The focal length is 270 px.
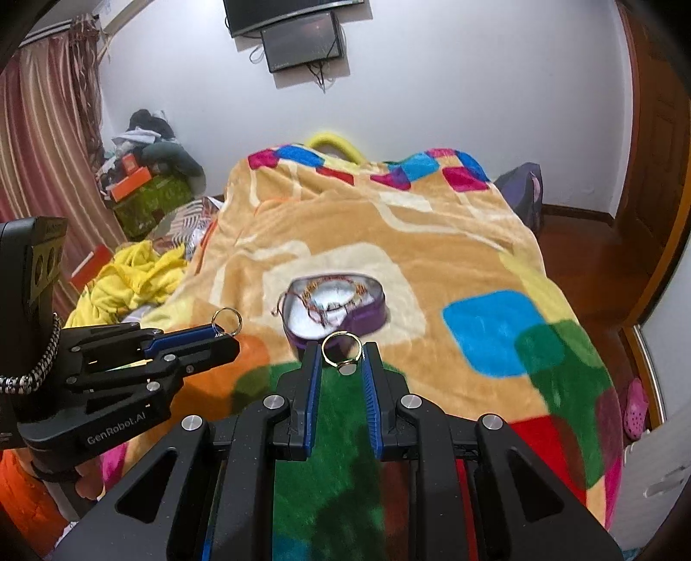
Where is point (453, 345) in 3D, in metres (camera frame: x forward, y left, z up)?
(0.211, -0.100, -0.051)

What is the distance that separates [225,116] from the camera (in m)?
1.289

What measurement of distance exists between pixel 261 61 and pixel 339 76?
452 millimetres

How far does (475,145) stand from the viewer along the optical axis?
118.4 centimetres

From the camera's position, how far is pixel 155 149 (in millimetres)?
1223

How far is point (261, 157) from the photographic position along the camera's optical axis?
2.173ft

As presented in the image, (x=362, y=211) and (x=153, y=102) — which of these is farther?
(x=153, y=102)

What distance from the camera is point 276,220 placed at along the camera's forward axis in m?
0.433

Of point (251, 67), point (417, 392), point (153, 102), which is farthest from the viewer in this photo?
point (153, 102)

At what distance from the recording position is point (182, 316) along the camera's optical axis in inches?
10.55

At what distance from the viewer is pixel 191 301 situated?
0.279 m

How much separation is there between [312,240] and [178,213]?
107.4 centimetres

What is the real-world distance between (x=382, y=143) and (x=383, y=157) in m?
0.080

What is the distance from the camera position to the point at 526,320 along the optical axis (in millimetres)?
210

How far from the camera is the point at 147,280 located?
20.23 inches

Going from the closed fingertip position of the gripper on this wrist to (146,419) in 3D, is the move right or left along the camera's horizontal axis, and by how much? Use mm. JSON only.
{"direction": "left", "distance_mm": 78}

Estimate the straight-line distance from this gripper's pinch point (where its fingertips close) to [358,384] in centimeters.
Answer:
8.5

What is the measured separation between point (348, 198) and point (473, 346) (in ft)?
1.010

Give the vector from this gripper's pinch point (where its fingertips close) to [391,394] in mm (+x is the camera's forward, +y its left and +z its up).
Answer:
(-47, -17, 0)

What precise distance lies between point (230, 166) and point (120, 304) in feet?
4.320

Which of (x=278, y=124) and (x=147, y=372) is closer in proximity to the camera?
(x=147, y=372)

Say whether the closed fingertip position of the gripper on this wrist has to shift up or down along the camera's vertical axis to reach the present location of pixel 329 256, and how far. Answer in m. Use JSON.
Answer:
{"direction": "up", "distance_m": 0.075}

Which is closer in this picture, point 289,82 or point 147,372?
point 147,372

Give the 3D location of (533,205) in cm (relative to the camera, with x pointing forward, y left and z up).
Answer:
(103.9, -99.0, 40.5)

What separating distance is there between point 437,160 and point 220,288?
65.0 centimetres

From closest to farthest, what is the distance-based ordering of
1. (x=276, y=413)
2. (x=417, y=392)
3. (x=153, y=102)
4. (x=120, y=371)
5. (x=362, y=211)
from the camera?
(x=276, y=413) → (x=120, y=371) → (x=417, y=392) → (x=362, y=211) → (x=153, y=102)

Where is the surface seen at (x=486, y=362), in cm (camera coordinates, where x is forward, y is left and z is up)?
(18.8, -12.2, -6.3)
